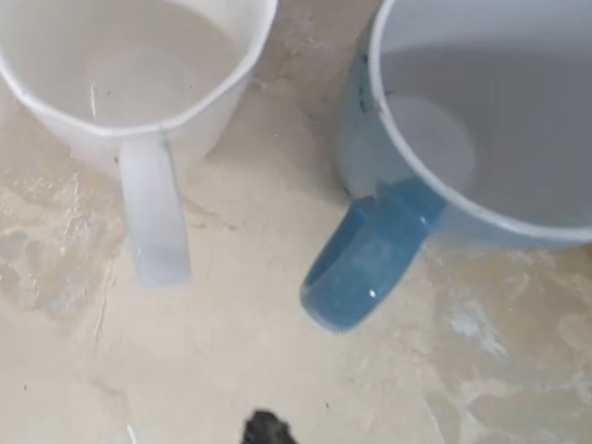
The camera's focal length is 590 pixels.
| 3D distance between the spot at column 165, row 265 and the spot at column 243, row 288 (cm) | 10.0 |
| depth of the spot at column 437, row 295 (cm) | 27.8 |
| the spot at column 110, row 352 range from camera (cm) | 25.2 |
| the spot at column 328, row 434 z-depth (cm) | 26.4 |
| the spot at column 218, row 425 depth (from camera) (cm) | 25.6 |
